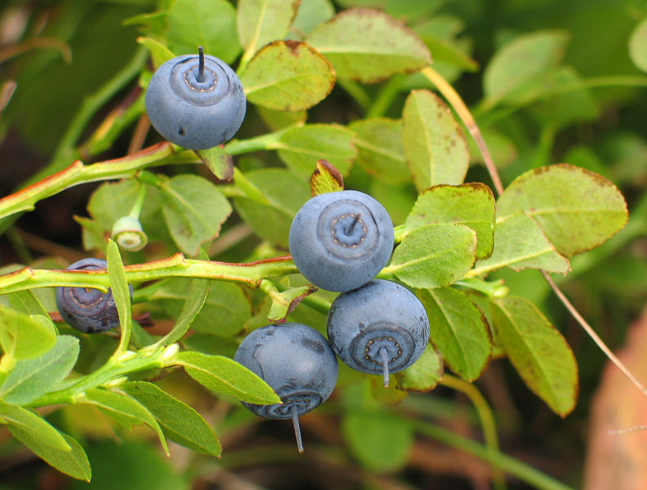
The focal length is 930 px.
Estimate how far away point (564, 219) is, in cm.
8.2
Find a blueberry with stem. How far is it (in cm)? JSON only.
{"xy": [291, 370], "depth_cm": 6.9}
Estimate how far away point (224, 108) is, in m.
0.07
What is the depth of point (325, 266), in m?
0.07
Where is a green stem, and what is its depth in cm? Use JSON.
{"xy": [104, 376], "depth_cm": 7.0}
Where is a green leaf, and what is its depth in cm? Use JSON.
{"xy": [567, 207], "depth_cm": 8.2}
